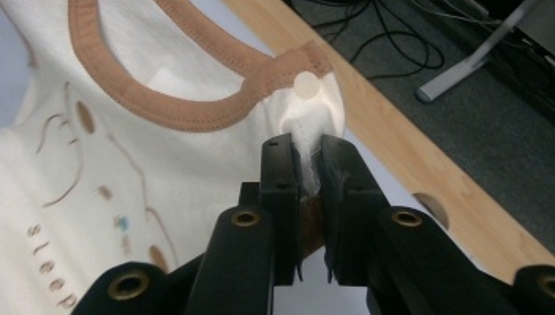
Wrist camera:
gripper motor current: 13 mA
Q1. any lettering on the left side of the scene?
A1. Yes, the word "sleep" is printed in spaced-out brown letters.

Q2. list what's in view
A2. black gripper, cream garment with brown trim, wooden table edge, black cables, grey carpet, metal leg

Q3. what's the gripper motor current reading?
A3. The gripper motor current is 13 mA.

Q4. Of the bodysuit at 40,154 and the white snap button at 304,83, which has the smaller depth? Tell me briefly.
A4. The white snap button, by the look of it.

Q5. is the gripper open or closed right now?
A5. The jaws are nearly closed, with fabric pinched between them.

Q6. Please identify which of the surface at 21,57 and the surface at 468,217 is nearest the camera. Tell me briefly.
A6. The surface at 21,57, I think.

